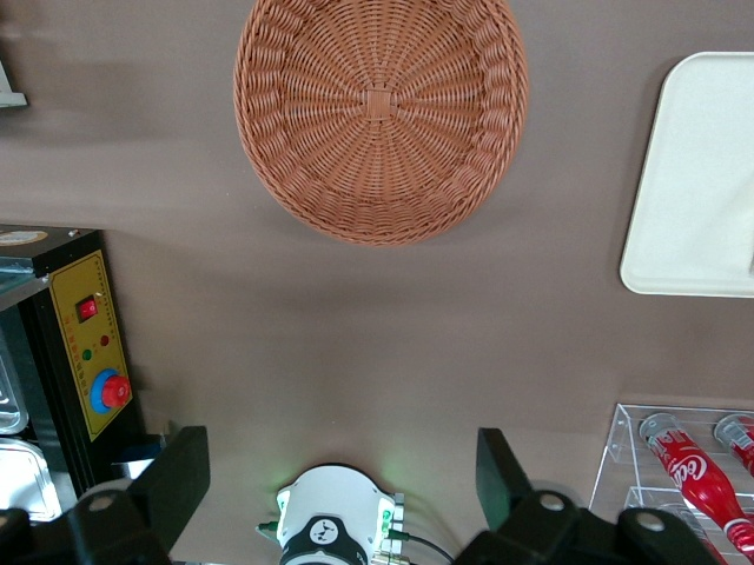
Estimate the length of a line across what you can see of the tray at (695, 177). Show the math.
Physical span ≈ 27.1 cm
Edge pixels: (686, 58), (686, 296)
Span in the image = 296 - 58 = 238 px
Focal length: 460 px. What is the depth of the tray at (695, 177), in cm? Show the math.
Distance from the camera = focal length * physical span / span in the image = 460 * 27.1 / 238 = 52.4 cm
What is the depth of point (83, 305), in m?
0.548
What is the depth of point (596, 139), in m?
0.501
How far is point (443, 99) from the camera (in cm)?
48.6
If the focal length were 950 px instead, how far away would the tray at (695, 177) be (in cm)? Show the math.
Distance from the camera = focal length * physical span / span in the image = 950 * 27.1 / 238 = 108.2 cm
